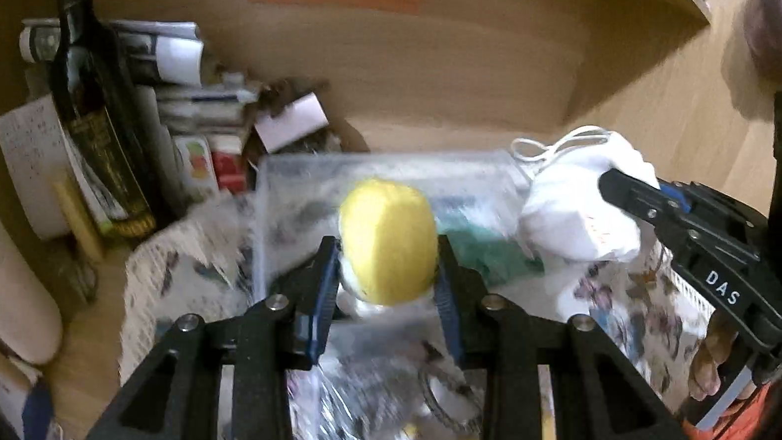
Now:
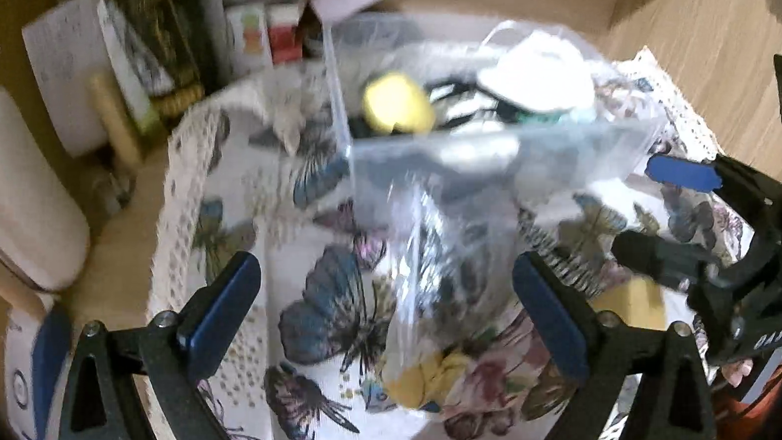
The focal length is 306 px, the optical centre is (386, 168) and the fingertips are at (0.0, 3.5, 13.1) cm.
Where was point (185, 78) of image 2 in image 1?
[137, 208]
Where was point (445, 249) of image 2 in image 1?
[339, 412]
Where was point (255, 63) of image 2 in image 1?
[203, 185]
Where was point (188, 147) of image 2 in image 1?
[143, 269]
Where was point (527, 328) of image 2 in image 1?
out of view
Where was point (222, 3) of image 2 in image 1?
[168, 131]
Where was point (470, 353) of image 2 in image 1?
out of view
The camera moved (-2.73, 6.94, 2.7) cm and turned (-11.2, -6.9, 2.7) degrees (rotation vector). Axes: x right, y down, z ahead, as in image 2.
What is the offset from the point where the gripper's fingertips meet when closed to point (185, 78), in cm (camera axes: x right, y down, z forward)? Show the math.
In image 1: (137, 208)
Lens distortion: too large to triangulate
Depth by eye ≈ 18.0 cm
Right of the camera ≈ -14.6 cm
Down from the camera ≈ -6.6 cm
From the fingertips = (right, down, depth) - fingertips = (-14.6, -6.6, 18.0) - (0.0, 3.5, 13.1) = (-14.6, -10.1, 4.9) cm
Between the fingers? no
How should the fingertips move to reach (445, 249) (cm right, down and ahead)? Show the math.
In image 1: (339, 412)
Lens distortion: too large to triangulate
Depth by eye ≈ 11.5 cm
Right of the camera ≈ 2.3 cm
Down from the camera ≈ 3.2 cm
From the fingertips = (right, down, depth) - fingertips = (2.3, 3.2, 11.5) - (0.0, 3.5, 13.1) = (2.3, -0.3, -1.6) cm
Between the fingers? maybe
